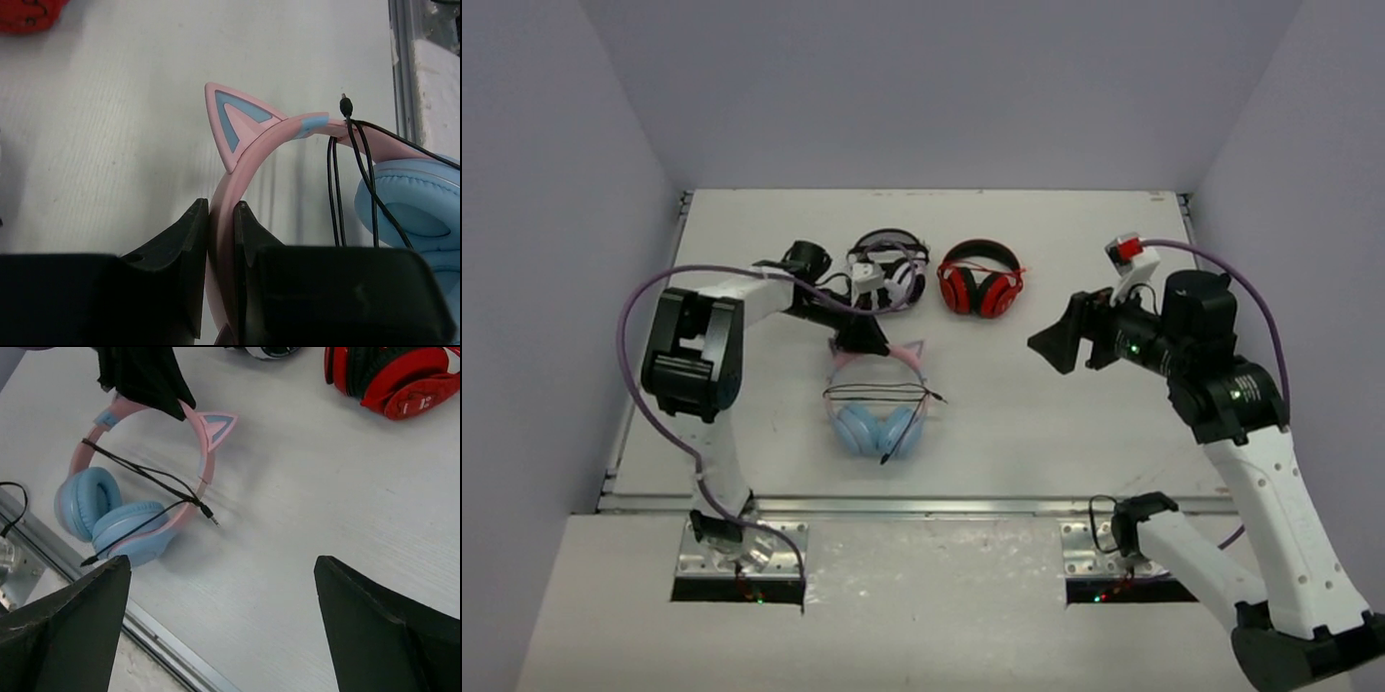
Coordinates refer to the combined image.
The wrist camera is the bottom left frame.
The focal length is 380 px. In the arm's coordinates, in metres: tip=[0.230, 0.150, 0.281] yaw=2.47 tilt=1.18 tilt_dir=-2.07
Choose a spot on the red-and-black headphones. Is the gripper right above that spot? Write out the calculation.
Red-and-black headphones: pixel (411, 347)
Where the gripper would land: (327, 598)
Offset right in the picture ~ 0.110 m
Offset up in the picture ~ 0.222 m
Picture right, in the arm's axes = (cos(yaw), sin(yaw)) = (cos(2.47), sin(2.47)) = (-0.783, 0.622)
Picture up, in the arm's axes = (-sin(yaw), cos(yaw)) = (-0.622, -0.783)
Move = offset right * picture right + offset up * picture up = 0.110 * (-0.783, 0.622) + 0.222 * (-0.622, -0.783) = (-0.224, -0.105) m
New position = tip + move = (0.230, 0.150) + (-0.224, -0.105) = (0.006, 0.045) m
Distance to move = sqrt((-0.224)**2 + (-0.105)**2) = 0.247 m
Lined up (within 0.02 m)? 0.247 >= 0.02, so no
